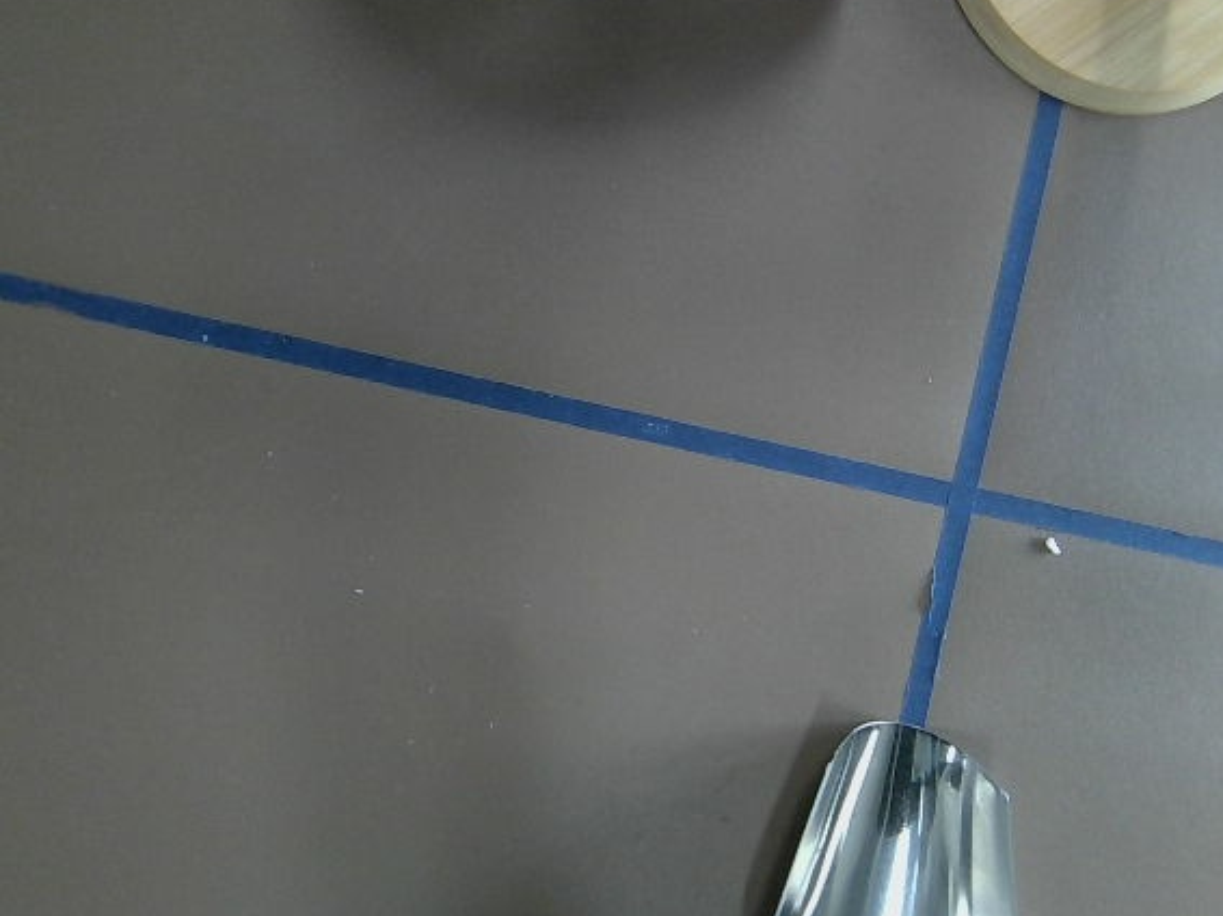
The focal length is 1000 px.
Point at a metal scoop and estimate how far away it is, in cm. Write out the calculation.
Pixel: (899, 882)
Edge pixels: (800, 846), (1010, 846)
Span in pixels = 1010 - 800 = 210 px
Real span ≈ 8.0 cm
Distance = focal length × real span / span in pixels = 1000 × 8.0 / 210 = 38.1 cm
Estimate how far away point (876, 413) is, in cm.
38.1
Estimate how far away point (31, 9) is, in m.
0.358
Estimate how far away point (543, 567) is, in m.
0.372
